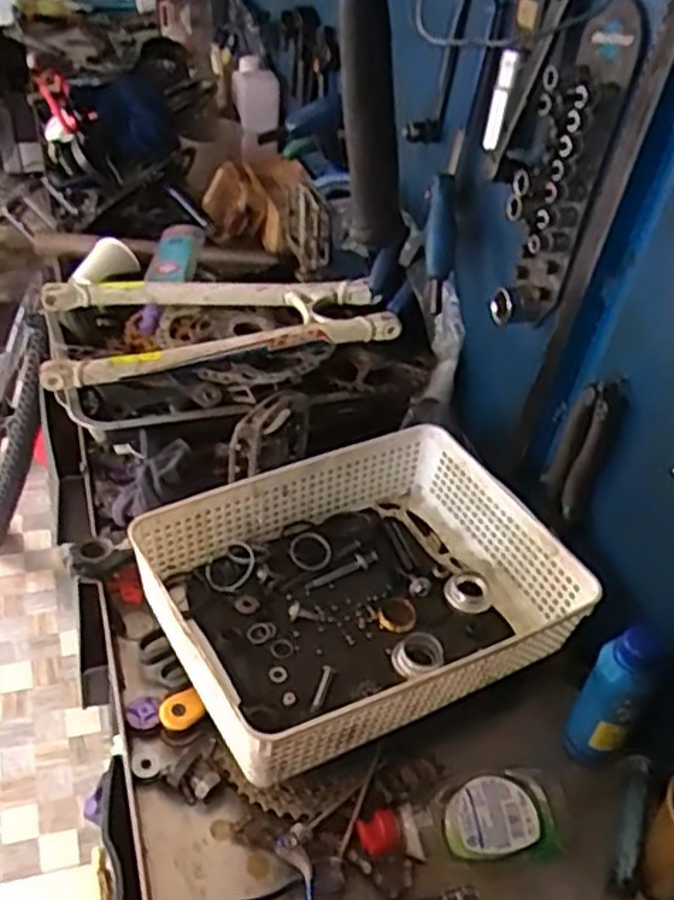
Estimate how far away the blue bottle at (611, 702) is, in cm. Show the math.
Edge pixels: (647, 629), (580, 762)
Actual size ≈ 11.8 cm
Size in pixels = √((647 − 580)² + (762 − 629)²) = 149 px
Focal length ≈ 810 px
Depth = focal length × actual size / size in pixels = 810 × 11.8 / 149 = 64.1 cm
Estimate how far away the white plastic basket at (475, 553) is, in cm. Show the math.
Edge pixels: (189, 681), (542, 523)
Actual size ≈ 33.7 cm
Size in pixels = √((542 − 189)² + (681 − 523)²) = 387 px
Depth = focal length × actual size / size in pixels = 810 × 33.7 / 387 = 70.5 cm
